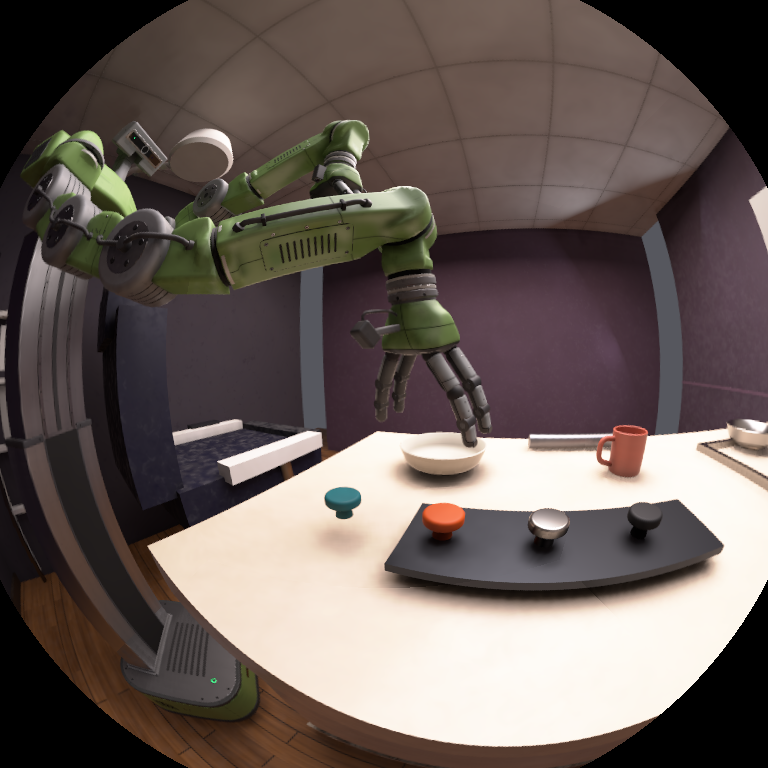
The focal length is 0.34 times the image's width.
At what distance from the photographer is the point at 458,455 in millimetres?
518

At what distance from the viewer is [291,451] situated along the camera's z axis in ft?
3.893

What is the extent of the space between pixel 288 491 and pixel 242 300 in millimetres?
2132

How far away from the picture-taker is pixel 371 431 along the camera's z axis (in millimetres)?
3081

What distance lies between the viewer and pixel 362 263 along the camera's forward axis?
116.54 inches

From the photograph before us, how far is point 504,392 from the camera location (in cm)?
244.1

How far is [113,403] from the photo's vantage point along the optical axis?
0.599m

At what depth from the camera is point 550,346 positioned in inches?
86.99

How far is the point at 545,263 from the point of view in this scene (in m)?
2.131

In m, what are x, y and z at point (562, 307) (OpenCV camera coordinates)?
(1.801, -0.772, 2.115)

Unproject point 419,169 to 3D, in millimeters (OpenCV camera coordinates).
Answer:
(263, -1591, 1456)

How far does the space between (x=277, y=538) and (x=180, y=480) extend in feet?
2.631

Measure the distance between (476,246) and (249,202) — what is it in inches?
103.64

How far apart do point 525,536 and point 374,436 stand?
56.1 cm

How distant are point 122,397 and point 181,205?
1750 mm

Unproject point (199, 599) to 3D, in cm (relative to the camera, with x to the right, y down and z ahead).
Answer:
(-17.1, 20.0, 13.7)

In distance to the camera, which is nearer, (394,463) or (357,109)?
(394,463)

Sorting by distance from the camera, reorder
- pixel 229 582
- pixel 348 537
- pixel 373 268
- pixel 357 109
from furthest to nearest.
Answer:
pixel 373 268 > pixel 357 109 > pixel 348 537 > pixel 229 582

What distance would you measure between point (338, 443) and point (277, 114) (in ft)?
11.115

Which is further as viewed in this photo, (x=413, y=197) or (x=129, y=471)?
(x=129, y=471)

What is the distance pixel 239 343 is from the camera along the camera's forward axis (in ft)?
6.518

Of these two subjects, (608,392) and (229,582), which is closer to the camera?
(229,582)

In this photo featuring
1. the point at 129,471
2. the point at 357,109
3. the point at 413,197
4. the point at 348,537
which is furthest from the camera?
the point at 357,109
